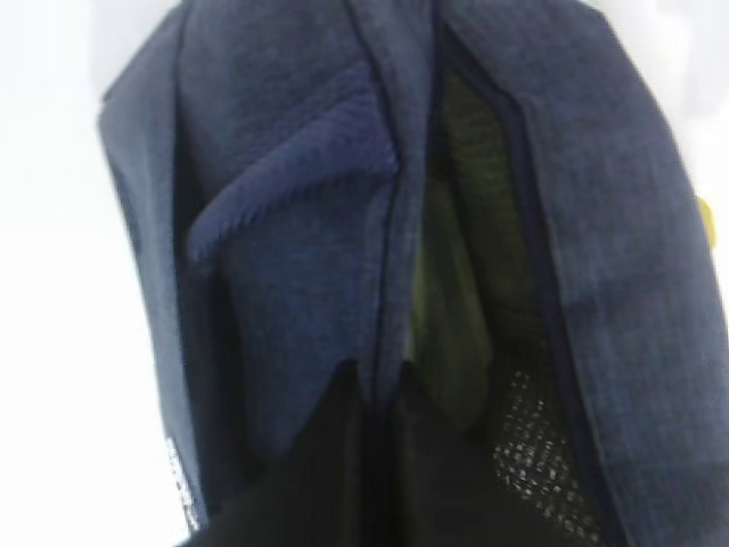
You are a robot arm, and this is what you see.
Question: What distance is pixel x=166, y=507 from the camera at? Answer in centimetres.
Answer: 25.2

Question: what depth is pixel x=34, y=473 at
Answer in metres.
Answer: 0.246

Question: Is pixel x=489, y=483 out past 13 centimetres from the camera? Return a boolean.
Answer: False

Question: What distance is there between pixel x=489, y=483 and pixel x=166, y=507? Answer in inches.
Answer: 8.7

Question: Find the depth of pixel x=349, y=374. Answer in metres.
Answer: 0.110

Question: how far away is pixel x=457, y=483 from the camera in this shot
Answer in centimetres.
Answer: 7.4

